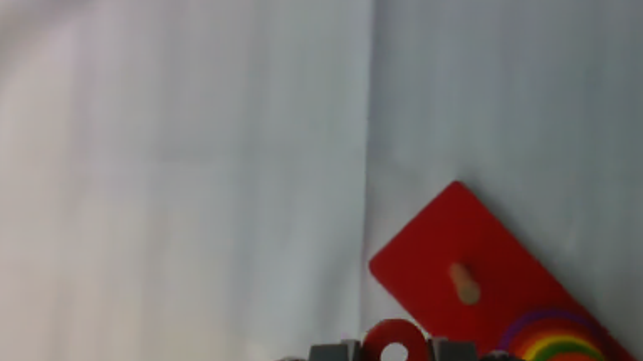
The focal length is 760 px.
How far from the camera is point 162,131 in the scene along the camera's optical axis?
35.9 centimetres

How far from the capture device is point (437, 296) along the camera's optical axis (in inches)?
13.24

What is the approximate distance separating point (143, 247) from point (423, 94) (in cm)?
14.6

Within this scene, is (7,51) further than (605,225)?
Yes

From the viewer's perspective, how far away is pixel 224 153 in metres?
0.357

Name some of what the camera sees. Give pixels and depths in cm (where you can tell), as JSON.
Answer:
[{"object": "long red peg board", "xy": [502, 289], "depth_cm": 33.3}, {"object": "Hanoi block", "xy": [393, 350]}]

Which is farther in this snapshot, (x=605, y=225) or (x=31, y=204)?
(x=31, y=204)

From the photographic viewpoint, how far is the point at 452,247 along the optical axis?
33.7 cm

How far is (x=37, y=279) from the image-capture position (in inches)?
14.22

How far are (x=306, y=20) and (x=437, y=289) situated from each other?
5.44 inches

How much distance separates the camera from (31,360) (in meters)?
0.360

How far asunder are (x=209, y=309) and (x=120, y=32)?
0.134 m

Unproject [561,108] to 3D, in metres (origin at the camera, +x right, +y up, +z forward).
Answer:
(0.112, 0.034, 0.344)

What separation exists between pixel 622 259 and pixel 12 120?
0.940 ft

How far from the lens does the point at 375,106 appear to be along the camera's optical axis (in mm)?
352

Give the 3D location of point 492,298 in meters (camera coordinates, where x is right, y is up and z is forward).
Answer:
(0.076, -0.052, 0.334)

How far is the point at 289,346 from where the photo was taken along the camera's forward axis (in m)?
0.351
